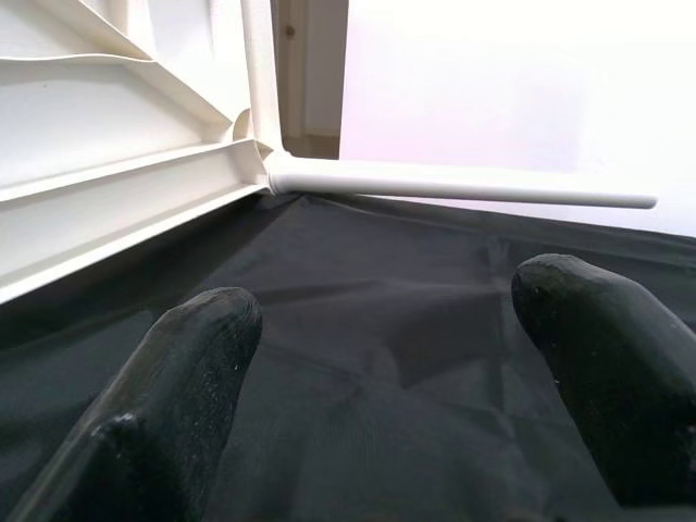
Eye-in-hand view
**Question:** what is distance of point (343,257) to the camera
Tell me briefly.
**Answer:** The depth of point (343,257) is 0.397 metres.

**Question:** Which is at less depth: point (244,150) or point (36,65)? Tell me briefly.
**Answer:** Of point (244,150) and point (36,65), the camera is closer to point (36,65).

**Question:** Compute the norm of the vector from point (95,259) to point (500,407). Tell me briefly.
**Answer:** Taking depth into account, point (95,259) and point (500,407) are 0.238 metres apart.

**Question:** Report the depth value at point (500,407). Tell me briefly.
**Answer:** The z-distance from the camera to point (500,407) is 0.240 metres.

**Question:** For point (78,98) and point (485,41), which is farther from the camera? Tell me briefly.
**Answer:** In this photo, of point (78,98) and point (485,41), the more distant one is point (485,41).

